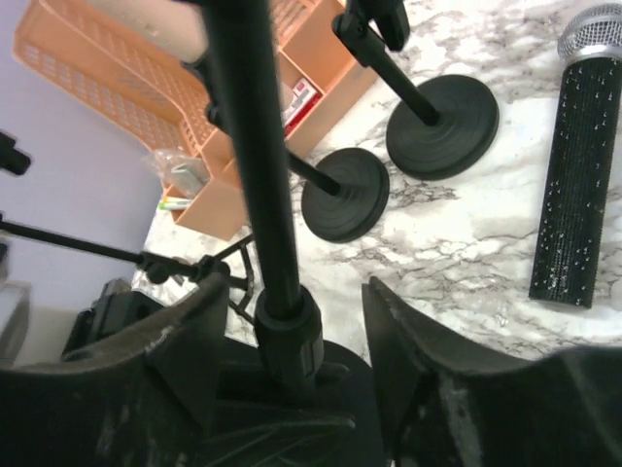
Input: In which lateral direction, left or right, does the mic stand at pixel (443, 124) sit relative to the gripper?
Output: right
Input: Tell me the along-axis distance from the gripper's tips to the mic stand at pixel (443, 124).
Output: around 237 millimetres
